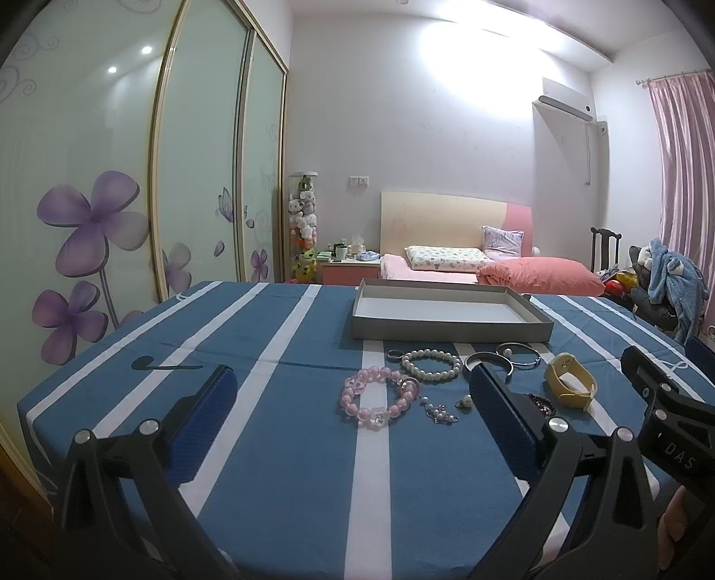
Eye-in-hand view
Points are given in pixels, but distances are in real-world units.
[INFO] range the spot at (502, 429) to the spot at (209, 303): 56 cm
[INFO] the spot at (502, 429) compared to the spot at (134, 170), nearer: the spot at (502, 429)
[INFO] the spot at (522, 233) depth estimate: 224 cm
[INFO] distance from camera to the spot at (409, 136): 217 cm
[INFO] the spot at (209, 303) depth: 51 cm
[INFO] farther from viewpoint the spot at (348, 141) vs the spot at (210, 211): the spot at (348, 141)
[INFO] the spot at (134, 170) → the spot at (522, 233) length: 277 cm
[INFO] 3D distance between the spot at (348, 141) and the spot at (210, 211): 146 cm
